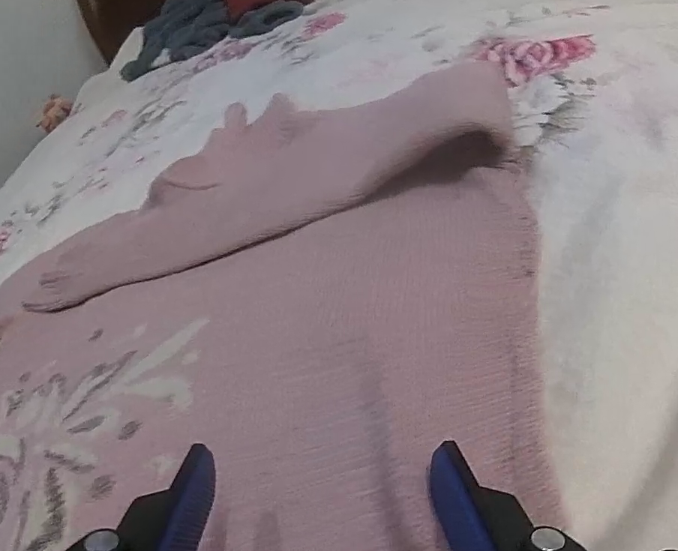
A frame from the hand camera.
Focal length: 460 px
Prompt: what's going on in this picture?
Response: a pink knit garment, partly folded over, lies on a bed with a white floral cover, with two dark gripper fingers at the bottom of the view.

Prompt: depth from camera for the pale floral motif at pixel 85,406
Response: 22.2 cm

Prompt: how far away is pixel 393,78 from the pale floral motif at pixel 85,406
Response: 36.7 cm

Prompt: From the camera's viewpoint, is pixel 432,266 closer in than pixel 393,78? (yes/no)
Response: Yes

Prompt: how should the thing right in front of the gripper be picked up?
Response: pinch an edge gently, don't stretch it

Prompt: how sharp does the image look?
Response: a bit soft and grainy

